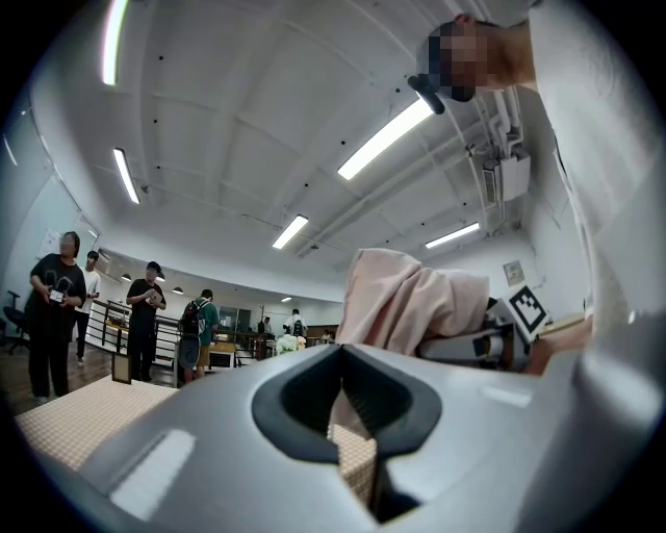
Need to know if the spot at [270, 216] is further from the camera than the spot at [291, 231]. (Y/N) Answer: Y
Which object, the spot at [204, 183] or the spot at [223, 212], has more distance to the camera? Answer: spot at [223, 212]
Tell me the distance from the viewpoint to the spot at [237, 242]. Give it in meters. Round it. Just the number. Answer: 3.6
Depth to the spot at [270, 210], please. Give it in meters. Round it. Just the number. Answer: 3.2
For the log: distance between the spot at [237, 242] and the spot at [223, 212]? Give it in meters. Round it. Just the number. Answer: 0.8
